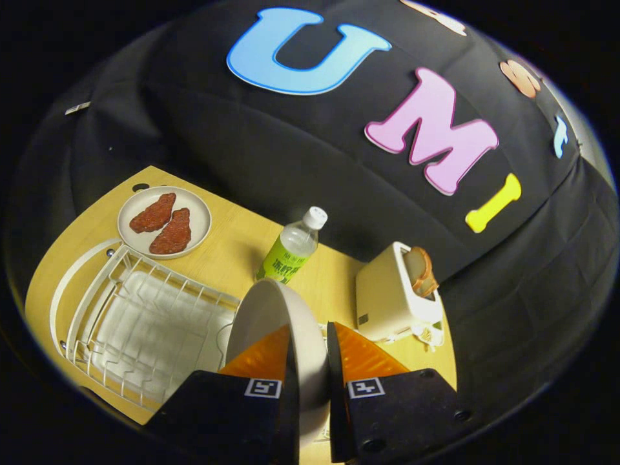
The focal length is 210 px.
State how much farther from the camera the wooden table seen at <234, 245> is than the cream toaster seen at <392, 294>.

0.063 metres.

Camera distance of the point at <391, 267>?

0.405 metres.

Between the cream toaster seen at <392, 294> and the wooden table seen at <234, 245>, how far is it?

0.336 metres.

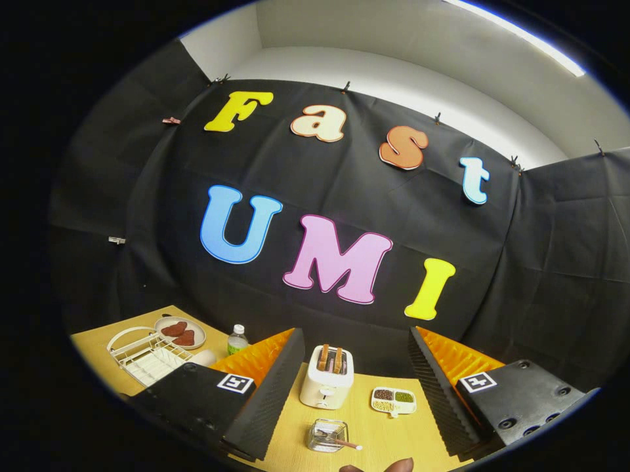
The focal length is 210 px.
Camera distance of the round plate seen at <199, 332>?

0.647 metres.

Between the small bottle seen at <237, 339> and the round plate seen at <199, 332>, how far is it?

0.279 metres.

